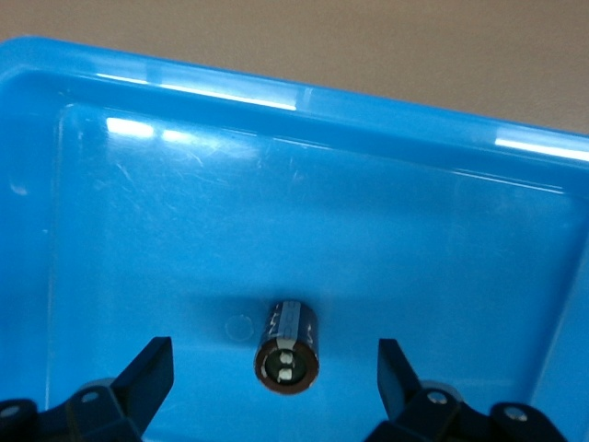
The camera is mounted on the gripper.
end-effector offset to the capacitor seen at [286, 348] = right by 0.5 cm; up by 0.7 cm; back by 0.4 cm
